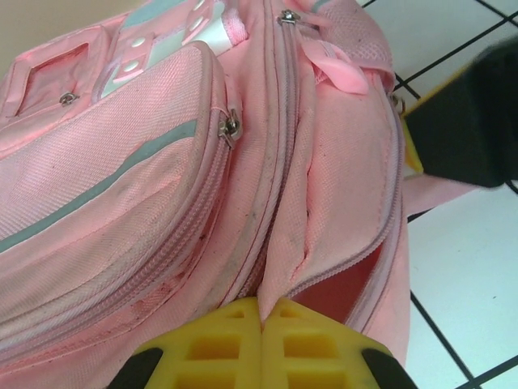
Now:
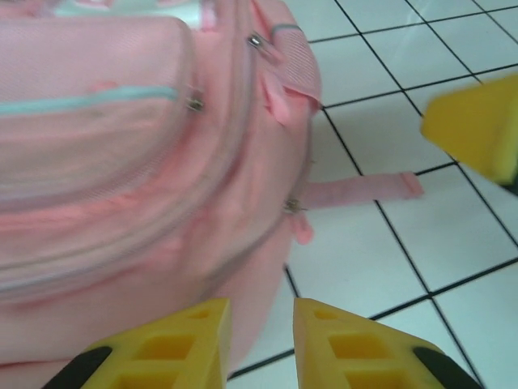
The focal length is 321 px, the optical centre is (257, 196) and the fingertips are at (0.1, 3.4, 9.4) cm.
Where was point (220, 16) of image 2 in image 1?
[248, 18]
